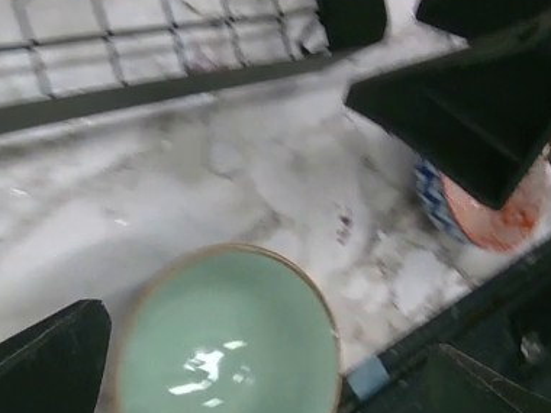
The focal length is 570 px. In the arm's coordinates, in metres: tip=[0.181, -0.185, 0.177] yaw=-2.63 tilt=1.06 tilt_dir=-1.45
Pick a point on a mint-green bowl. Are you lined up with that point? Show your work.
Mint-green bowl: at (226, 377)
Where the gripper would land, going straight down: (126, 346)
Error right in the image ≈ 0.072 m
Error up in the image ≈ -0.020 m
Image right, in the arm's axes = (cos(yaw), sin(yaw)) = (cos(-2.63), sin(-2.63)) = (-0.872, -0.490)
Image up, in the arm's axes = (-sin(yaw), cos(yaw)) = (0.490, -0.872)
Move = error right × image right + error up × image up = 0.072 × (-0.872, -0.490) + (-0.020) × (0.490, -0.872) = (-0.073, -0.018) m
Target = tip + move = (0.181, -0.185) + (-0.073, -0.018) = (0.108, -0.203) m
Length of the move = √((-0.073)² + (-0.018)²) = 0.075 m
Lined up (within 0.02 m)? 0.075 ≥ 0.02, so no
